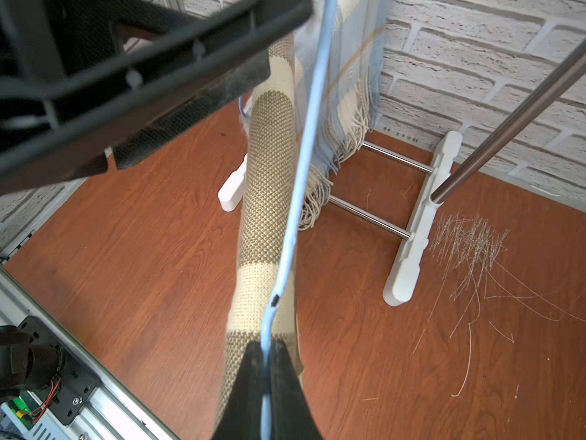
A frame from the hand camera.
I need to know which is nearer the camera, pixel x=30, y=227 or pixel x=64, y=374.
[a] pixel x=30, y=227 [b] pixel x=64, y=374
b
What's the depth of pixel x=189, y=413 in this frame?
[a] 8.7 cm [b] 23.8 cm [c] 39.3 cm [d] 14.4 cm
c
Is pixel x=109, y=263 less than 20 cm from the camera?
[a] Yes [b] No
b
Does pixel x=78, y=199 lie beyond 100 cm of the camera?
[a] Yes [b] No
b
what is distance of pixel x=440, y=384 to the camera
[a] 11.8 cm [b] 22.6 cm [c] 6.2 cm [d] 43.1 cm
d
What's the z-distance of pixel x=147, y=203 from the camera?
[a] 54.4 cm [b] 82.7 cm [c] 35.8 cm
a
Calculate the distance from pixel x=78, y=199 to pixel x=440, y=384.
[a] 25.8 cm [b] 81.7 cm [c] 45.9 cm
b
